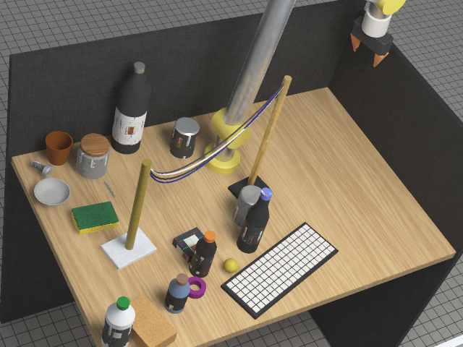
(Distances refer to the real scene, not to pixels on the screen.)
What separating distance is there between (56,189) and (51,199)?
0.036 meters

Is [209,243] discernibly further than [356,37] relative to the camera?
No

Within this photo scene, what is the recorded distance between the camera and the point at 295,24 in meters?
2.614

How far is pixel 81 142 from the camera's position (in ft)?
7.846

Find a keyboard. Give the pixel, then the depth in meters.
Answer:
(278, 270), 2.366 meters

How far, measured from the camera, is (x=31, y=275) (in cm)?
294.4

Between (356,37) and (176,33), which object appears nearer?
(176,33)

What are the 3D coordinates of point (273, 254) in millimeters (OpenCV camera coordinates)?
(117, 223, 2397)

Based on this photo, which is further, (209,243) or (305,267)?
(305,267)

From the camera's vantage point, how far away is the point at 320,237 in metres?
2.474

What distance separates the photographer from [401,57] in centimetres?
259.5

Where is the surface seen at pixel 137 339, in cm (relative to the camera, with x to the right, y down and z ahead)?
(-22.9, 40.6, 211.7)

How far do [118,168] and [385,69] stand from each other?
0.874 metres

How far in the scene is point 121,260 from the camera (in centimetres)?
227.4

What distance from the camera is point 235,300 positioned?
2.280m

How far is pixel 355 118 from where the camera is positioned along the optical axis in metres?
2.855

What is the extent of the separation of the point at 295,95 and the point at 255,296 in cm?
85.2

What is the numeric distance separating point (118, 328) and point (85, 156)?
56.0 centimetres
